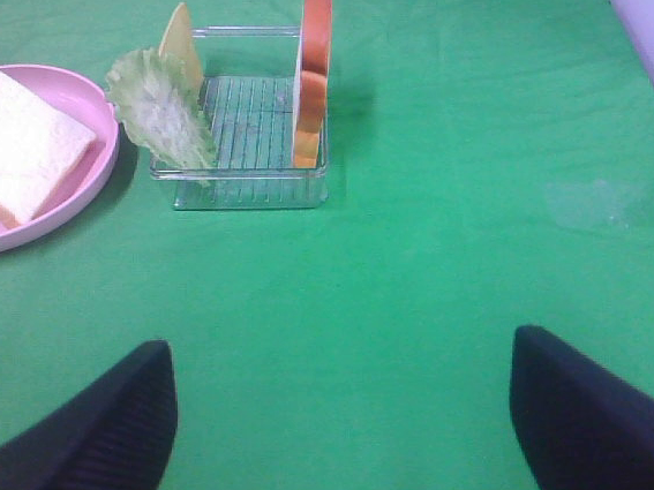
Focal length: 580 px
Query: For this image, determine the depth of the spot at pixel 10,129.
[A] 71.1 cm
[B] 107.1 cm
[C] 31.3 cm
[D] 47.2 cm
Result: D
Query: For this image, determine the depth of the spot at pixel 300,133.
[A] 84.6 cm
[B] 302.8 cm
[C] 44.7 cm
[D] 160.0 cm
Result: C
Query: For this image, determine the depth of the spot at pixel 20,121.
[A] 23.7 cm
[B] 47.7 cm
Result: B
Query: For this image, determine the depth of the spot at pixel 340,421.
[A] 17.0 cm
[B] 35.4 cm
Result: B
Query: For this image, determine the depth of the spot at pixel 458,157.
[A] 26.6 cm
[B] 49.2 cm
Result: B
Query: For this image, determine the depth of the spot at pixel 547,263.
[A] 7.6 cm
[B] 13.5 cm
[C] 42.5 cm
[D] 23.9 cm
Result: C
